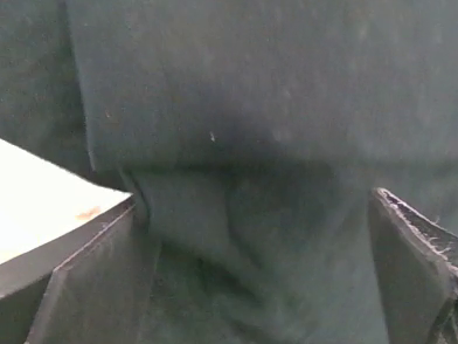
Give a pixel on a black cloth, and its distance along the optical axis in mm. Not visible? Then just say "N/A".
(292, 52), 153 millimeters
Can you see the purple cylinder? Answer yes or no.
no
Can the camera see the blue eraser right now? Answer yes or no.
no
